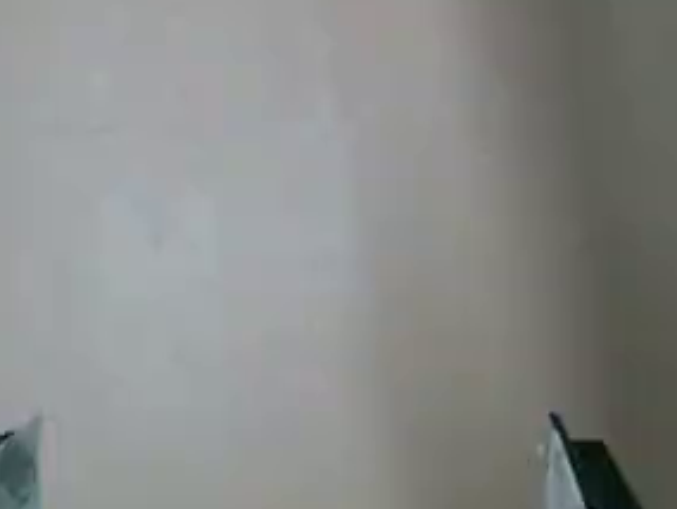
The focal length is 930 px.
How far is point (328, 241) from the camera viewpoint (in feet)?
1.924

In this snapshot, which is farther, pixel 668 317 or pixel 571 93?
pixel 668 317

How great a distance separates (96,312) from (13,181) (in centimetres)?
9.9

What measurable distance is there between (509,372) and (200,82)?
0.273 metres

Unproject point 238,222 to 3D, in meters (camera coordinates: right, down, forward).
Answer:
(-0.063, -0.021, 0.584)

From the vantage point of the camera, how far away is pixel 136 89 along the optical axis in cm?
55.7

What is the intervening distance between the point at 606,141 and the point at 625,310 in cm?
11.2

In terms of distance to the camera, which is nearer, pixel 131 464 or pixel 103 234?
pixel 103 234

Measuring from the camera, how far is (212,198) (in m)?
0.579

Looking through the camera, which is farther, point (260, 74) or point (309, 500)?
point (309, 500)

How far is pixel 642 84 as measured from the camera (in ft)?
1.808

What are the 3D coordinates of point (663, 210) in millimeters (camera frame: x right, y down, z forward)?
(204, -28, 576)

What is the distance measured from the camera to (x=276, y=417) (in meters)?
0.627

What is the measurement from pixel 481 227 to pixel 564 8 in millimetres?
144

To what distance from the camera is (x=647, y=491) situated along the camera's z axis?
0.640m

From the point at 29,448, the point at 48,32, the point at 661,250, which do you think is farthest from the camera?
the point at 29,448

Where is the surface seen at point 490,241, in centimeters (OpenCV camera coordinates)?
(9.6, -0.9, 58.5)

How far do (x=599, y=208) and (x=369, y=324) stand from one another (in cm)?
16.4

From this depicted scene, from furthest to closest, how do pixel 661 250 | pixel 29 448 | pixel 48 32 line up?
pixel 29 448
pixel 661 250
pixel 48 32

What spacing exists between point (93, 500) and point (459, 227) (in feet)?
1.024

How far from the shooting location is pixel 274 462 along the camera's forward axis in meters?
0.638

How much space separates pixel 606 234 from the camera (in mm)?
582

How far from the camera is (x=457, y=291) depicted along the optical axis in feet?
1.956
